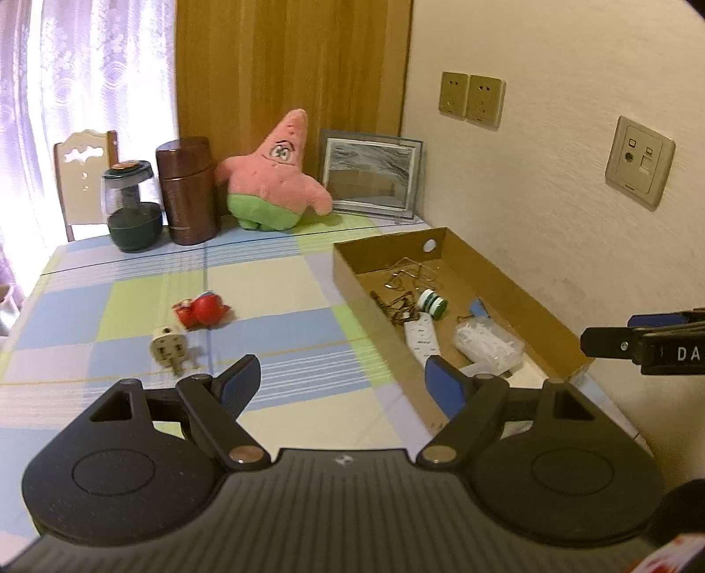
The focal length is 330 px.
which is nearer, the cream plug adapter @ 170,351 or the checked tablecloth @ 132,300 The cream plug adapter
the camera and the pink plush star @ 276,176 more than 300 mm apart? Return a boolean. True
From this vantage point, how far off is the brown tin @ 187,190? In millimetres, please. 534 mm
